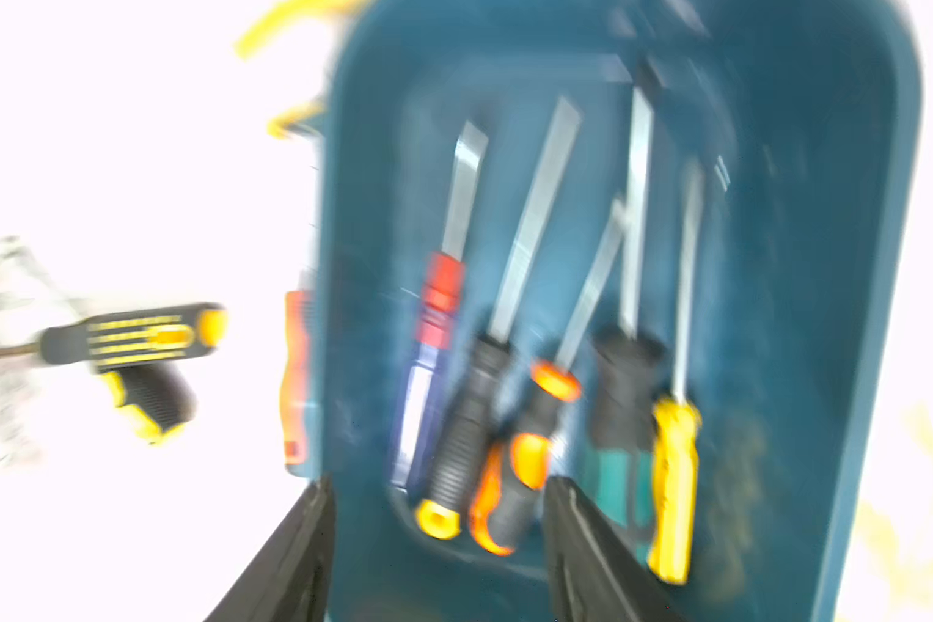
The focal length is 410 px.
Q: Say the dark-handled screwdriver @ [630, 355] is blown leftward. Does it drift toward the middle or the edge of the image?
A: The middle
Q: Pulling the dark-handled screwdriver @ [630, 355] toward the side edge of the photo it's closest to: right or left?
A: Right
